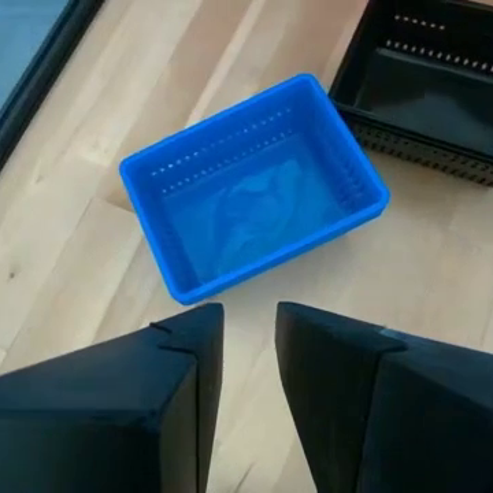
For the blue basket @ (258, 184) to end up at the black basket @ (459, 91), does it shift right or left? Right.
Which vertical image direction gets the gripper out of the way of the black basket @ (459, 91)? Down.
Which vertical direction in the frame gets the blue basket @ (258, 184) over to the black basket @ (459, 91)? Up.
